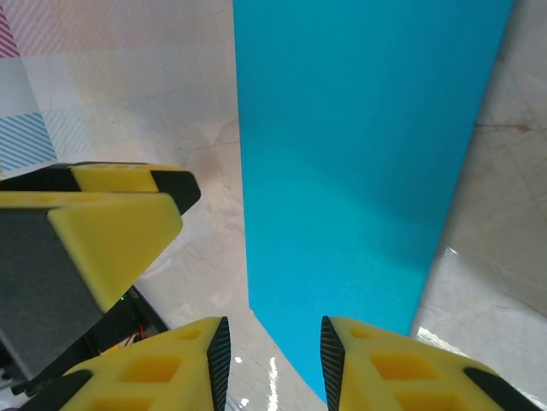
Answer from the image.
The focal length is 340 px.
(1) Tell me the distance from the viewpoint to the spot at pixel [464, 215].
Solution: Roughly 0.090m from the viewpoint.
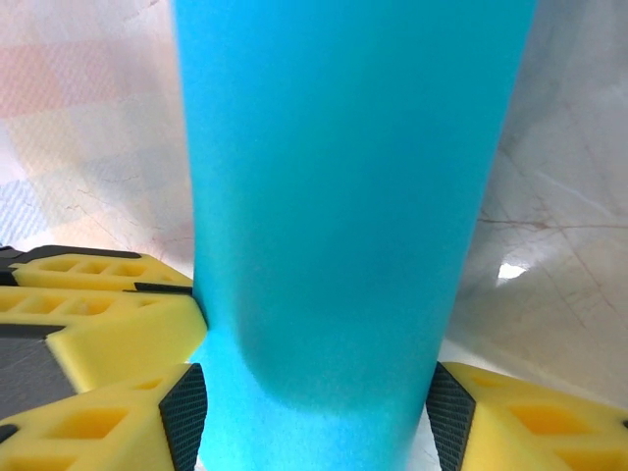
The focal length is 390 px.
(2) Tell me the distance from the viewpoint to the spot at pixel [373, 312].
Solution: Roughly 0.080m from the viewpoint.
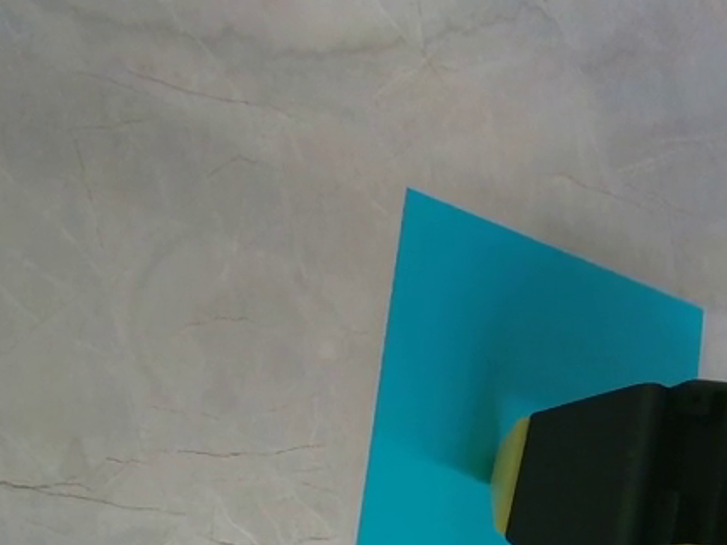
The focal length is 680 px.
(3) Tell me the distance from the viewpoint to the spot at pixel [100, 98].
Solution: Roughly 0.153m from the viewpoint.
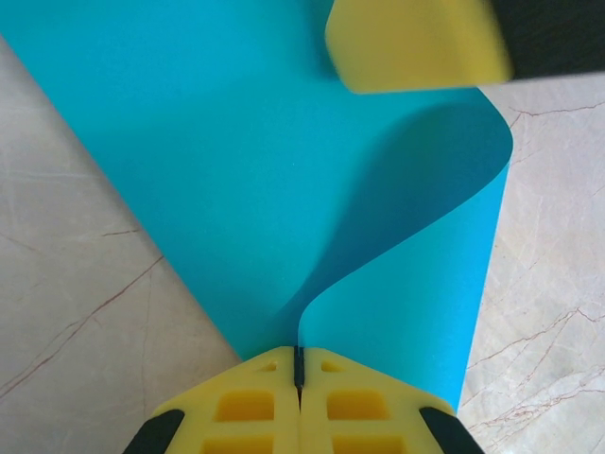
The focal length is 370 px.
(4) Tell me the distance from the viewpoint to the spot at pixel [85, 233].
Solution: Roughly 0.073m from the viewpoint.
